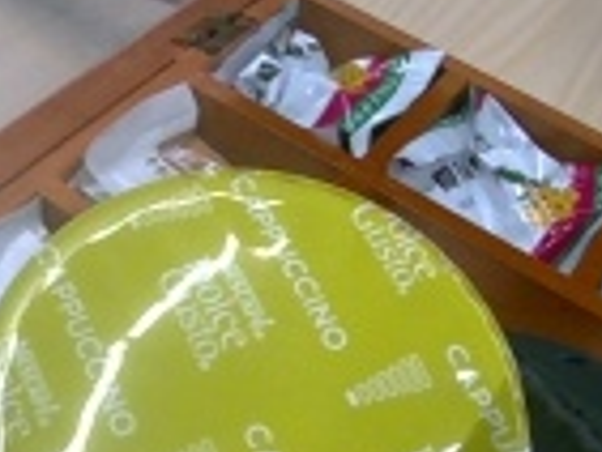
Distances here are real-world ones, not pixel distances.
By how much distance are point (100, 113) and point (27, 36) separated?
0.349 feet

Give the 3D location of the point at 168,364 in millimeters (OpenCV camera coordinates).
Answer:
(-13, 13, 85)

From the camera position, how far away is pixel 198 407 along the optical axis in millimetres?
84

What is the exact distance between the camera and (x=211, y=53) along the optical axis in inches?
11.40

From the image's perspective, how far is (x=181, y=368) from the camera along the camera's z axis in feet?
0.280

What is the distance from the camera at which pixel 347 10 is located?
12.53 inches

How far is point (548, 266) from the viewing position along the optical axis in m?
0.254

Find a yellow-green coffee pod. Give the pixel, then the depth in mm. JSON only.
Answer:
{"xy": [249, 441], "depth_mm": 83}

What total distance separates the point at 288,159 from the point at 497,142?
70 mm

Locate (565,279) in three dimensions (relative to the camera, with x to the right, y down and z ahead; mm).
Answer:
(66, 15, 252)

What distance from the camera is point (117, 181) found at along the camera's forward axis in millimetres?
244

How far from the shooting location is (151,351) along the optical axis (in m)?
0.086

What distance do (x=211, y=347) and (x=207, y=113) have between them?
0.641 ft

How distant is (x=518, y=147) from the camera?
0.987 ft
